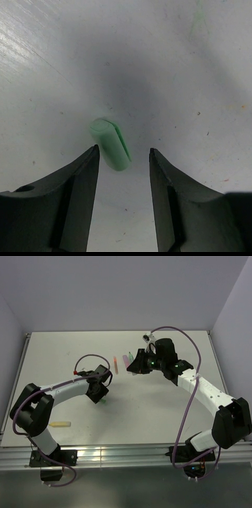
i need the depth for the spot at (111,34)
A rough figure will do. 13 cm
Distance of the spot at (233,162) from the lens? A rough figure will do. 21 cm
How much distance separates the camera from the green cap @ (110,143)? A rough figure will do. 16 cm
The spot at (51,132) is how far from the camera? A rough figure will do. 16 cm
distance from camera to the spot at (117,155)? A rough figure will do. 17 cm
How far does the spot at (130,128) lie from the point of view of this shot? A rough figure will do. 17 cm
Report the point-to-point distance between the spot at (51,132) and the green cap @ (110,143). A rough figure will do. 4 cm
